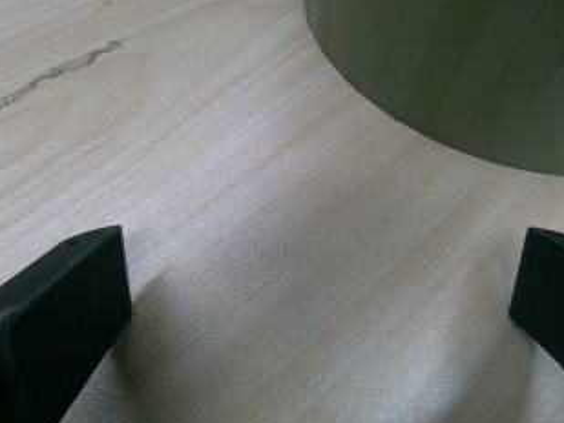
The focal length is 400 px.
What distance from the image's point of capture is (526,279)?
0.083 meters

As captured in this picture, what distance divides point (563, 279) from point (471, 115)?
52 millimetres

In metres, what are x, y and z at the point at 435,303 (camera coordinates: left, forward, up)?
(-0.039, 0.100, -0.023)

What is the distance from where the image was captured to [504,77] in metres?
0.094

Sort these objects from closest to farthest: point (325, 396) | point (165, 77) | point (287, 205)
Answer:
point (325, 396), point (287, 205), point (165, 77)

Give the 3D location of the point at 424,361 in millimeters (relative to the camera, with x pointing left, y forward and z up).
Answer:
(-34, 94, -36)

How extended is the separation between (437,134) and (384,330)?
0.203 feet

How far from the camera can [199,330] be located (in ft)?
0.320

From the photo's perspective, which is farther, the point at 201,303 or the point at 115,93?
the point at 115,93

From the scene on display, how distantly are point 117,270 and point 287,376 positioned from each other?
1.79 inches

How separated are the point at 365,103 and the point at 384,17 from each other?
30 mm

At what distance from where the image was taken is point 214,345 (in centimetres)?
9.6

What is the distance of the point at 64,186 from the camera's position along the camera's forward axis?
0.116m

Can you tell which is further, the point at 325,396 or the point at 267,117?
the point at 267,117

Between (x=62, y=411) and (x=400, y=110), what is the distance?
0.370 feet

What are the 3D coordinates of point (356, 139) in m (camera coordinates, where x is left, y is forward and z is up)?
(-0.023, 0.123, 0.022)

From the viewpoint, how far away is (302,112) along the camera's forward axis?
0.420 ft

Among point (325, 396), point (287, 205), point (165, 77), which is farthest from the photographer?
point (165, 77)

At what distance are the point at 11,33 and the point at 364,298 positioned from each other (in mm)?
154

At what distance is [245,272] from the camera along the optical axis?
10.4cm

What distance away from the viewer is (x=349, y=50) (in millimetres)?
124

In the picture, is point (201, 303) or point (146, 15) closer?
point (201, 303)

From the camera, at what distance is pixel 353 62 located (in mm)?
126
